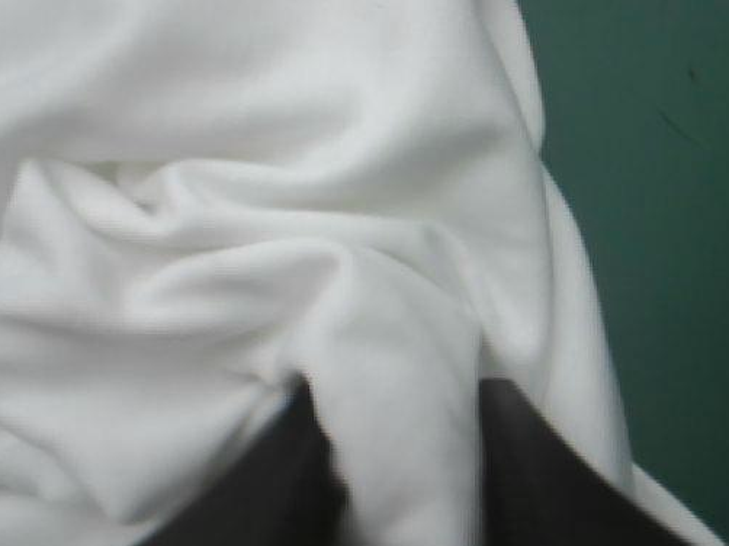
- tool-frame planar end effector move to the cloth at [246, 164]: left: 28 mm; up: 41 mm
- forward reach from fingertips to the cloth: 17 mm
